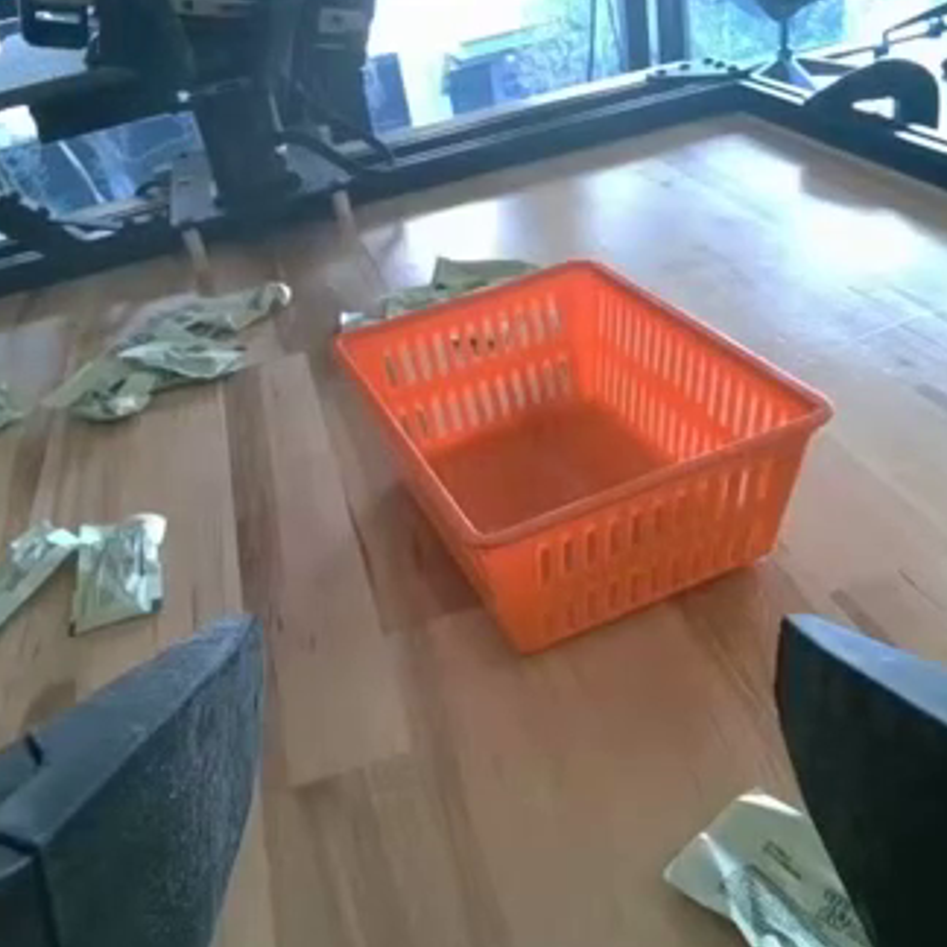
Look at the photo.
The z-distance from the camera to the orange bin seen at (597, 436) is 0.37 m.
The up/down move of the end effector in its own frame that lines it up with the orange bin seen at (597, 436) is 0.06 m down.
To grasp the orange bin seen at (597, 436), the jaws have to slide right.
